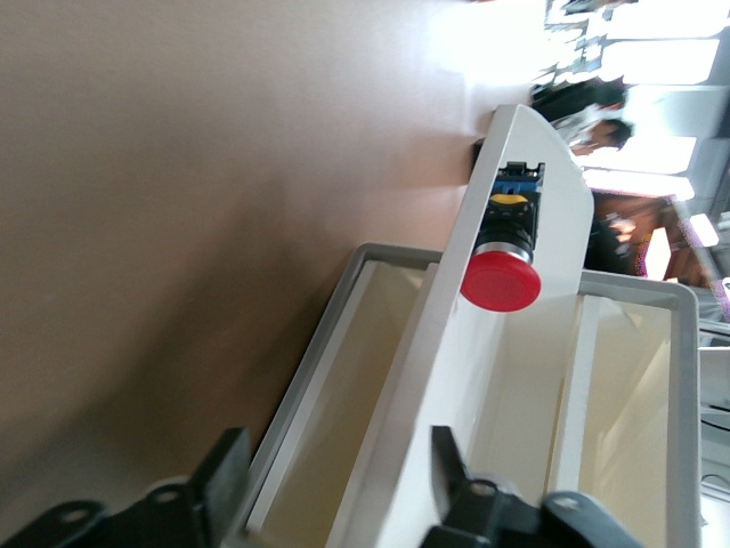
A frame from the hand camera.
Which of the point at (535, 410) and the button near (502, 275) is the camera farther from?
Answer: the point at (535, 410)
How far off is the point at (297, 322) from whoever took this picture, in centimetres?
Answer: approx. 37 cm
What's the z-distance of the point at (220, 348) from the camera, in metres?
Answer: approx. 0.28 m
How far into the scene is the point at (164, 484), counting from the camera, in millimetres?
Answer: approx. 115 mm
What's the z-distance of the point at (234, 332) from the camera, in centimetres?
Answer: approx. 29 cm
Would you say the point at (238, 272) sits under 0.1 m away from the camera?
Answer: nope
